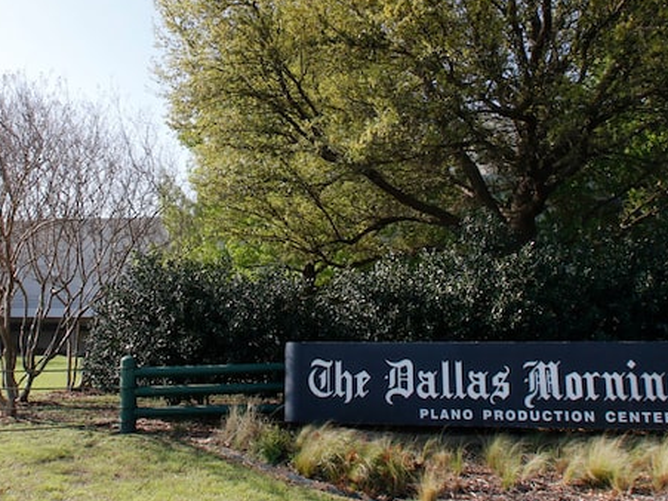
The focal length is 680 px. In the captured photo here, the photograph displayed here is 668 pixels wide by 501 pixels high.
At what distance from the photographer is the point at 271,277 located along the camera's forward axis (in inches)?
484

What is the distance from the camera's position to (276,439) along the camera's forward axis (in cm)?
840

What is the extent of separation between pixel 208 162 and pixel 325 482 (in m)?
9.61

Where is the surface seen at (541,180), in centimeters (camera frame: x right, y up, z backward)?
(438, 150, -1460)

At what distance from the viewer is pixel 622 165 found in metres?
15.5

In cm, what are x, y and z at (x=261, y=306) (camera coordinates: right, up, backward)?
(-126, -95, -1159)

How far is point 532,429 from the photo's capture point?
935 centimetres

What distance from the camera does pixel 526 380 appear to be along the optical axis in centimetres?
905

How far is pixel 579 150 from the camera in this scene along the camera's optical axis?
1326 centimetres

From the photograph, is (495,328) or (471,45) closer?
(495,328)

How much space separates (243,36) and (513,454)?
10113mm

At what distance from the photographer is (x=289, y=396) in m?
9.51

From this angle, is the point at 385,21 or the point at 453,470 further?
the point at 385,21

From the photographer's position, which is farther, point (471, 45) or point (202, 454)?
point (471, 45)

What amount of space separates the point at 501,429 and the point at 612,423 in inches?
54.8

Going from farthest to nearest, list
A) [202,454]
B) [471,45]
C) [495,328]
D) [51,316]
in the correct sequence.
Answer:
[51,316] > [471,45] > [495,328] > [202,454]

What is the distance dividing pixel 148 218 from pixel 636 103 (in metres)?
11.2

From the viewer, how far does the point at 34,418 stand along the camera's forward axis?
10.7 metres

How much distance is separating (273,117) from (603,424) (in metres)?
9.63

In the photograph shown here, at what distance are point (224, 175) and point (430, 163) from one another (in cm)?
456

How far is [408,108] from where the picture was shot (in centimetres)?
1255

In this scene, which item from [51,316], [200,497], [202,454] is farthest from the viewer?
[51,316]

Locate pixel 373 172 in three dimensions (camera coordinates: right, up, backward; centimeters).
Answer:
(83, 166, -1443)
